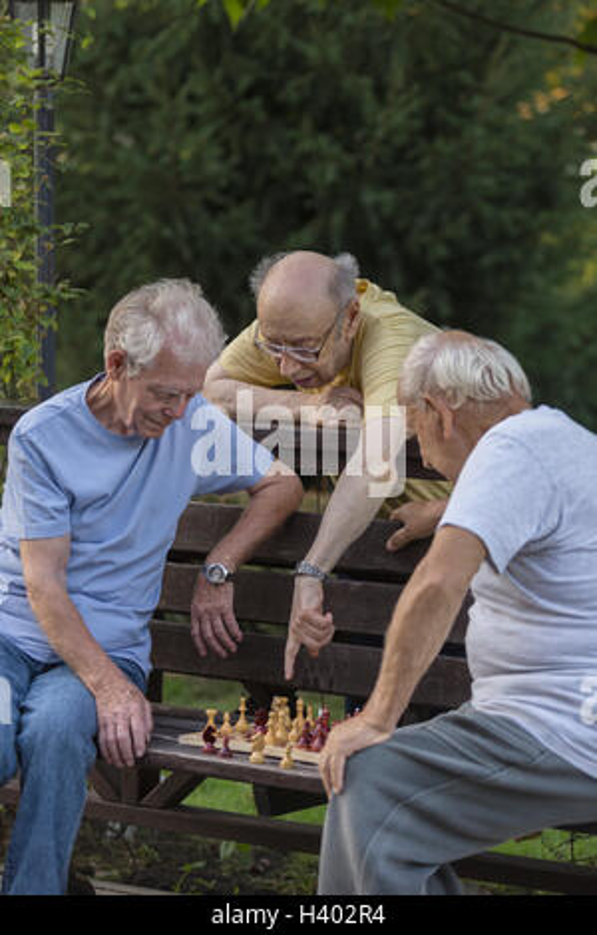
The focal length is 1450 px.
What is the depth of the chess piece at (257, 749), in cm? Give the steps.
Endpoints: (257, 732), (256, 764)
Real size ≈ 7.4 cm
Size in the image = √((257 - 256)² + (764 - 732)²) = 32 px
Distance from the camera = focal length × real size / size in the image = 1450 × 7.4 / 32 = 335.3 cm
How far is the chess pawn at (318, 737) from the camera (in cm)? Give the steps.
Endpoints: (322, 727), (313, 752)
Real size ≈ 6.3 cm
Size in the image = √((322 - 313)² + (752 - 727)²) = 27 px
Distance from the camera = focal length × real size / size in the image = 1450 × 6.3 / 27 = 338.3 cm
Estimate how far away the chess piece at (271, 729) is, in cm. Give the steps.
Endpoints: (272, 712), (269, 747)
Real size ≈ 8.3 cm
Size in the image = √((272 - 269)² + (747 - 712)²) = 35 px
Distance from the camera = focal length × real size / size in the image = 1450 × 8.3 / 35 = 343.9 cm
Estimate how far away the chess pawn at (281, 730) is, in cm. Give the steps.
Endpoints: (283, 714), (280, 746)
Real size ≈ 7.7 cm
Size in the image = √((283 - 280)² + (746 - 714)²) = 32 px
Distance from the camera = focal length × real size / size in the image = 1450 × 7.7 / 32 = 348.9 cm
